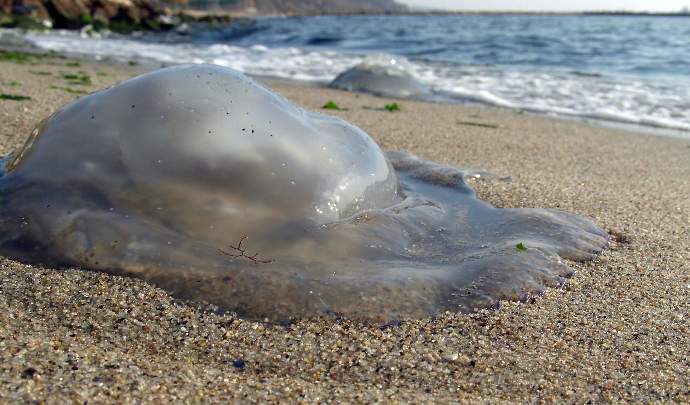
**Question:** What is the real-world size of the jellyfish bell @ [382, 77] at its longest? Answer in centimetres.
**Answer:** ~29 cm.

